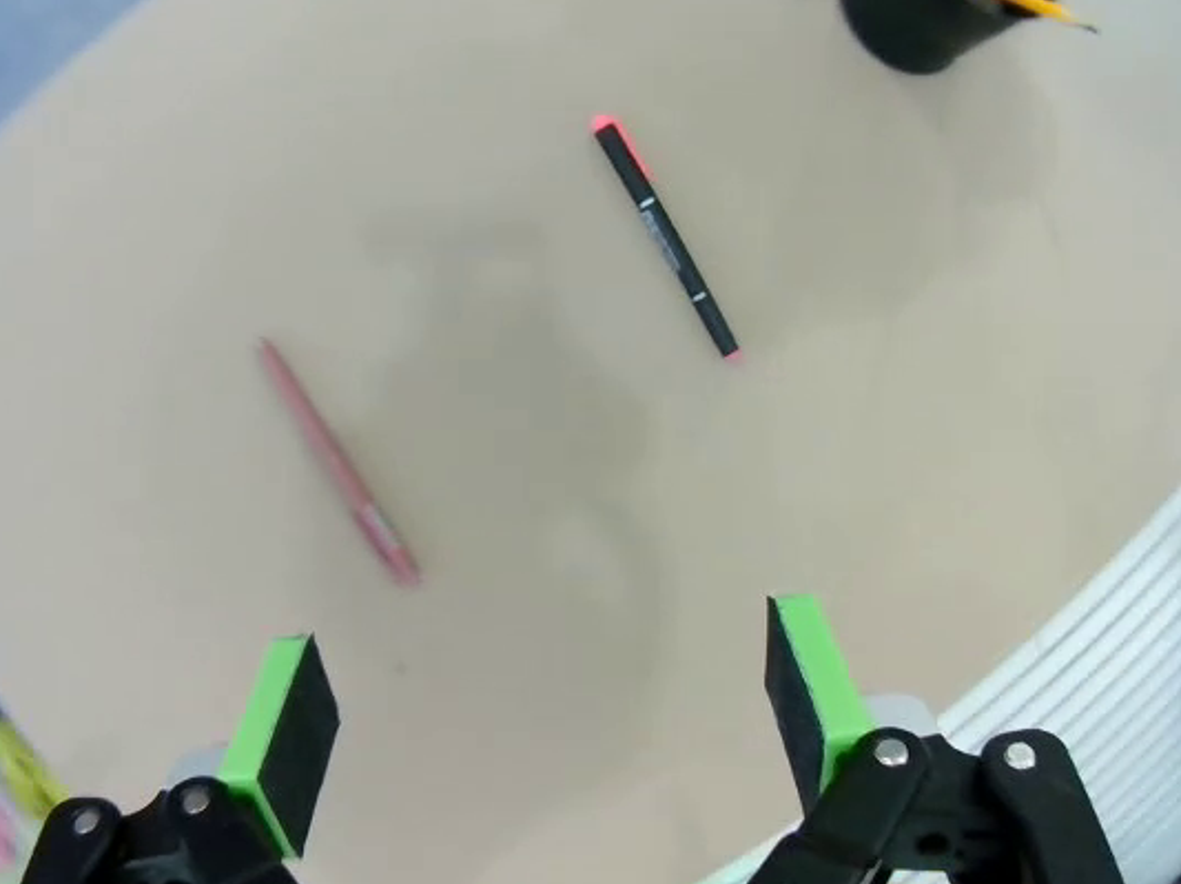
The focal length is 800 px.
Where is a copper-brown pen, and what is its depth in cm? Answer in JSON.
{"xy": [335, 464], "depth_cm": 39.0}
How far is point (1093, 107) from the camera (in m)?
0.388
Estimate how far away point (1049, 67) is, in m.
0.385
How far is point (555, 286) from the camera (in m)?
0.391
